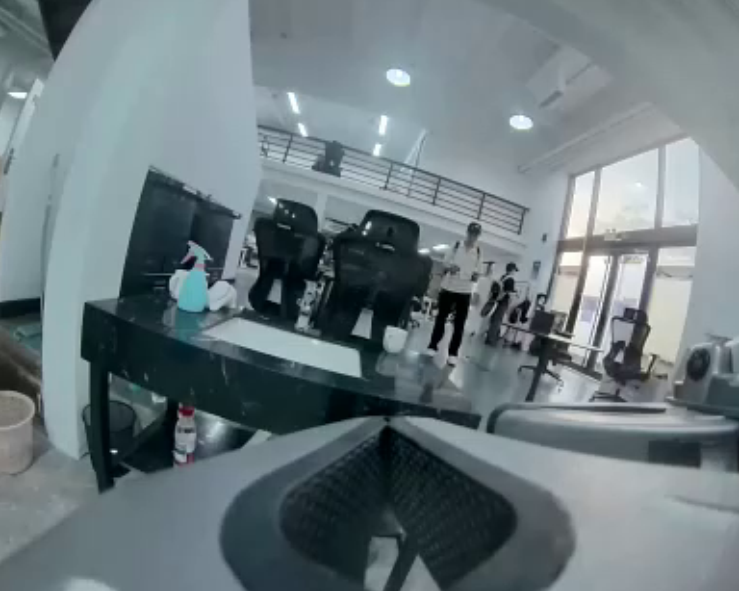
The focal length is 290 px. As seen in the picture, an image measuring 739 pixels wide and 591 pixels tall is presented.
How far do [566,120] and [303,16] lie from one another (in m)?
5.97

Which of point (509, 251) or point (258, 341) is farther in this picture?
point (509, 251)

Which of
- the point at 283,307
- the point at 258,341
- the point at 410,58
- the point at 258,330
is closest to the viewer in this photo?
the point at 258,341

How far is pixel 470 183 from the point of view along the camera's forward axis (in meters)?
6.63

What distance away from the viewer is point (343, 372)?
71.0cm

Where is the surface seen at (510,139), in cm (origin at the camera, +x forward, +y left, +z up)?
(596.7, -341.0, 374.9)

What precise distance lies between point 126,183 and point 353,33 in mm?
6010

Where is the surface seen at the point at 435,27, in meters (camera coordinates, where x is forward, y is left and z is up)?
(3.955, -1.166, 4.852)

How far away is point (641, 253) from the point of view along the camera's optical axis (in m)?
3.87

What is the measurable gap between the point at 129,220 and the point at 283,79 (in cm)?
696.6

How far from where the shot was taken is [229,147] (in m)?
2.92

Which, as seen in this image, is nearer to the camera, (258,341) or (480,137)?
(258,341)

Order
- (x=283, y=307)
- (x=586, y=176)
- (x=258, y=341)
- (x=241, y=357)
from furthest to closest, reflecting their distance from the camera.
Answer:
1. (x=586, y=176)
2. (x=283, y=307)
3. (x=258, y=341)
4. (x=241, y=357)

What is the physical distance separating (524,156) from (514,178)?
1.982 feet

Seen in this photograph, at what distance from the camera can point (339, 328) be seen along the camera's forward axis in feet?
5.38

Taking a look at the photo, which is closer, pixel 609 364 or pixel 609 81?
pixel 609 364

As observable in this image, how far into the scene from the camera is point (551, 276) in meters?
6.15

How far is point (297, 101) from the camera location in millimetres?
6239

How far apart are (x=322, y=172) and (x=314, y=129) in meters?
1.63

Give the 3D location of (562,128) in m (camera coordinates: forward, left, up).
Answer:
(5.042, -4.277, 3.672)

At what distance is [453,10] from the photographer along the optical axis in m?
3.51

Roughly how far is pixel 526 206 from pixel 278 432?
25.484 ft

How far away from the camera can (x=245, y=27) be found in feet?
7.45
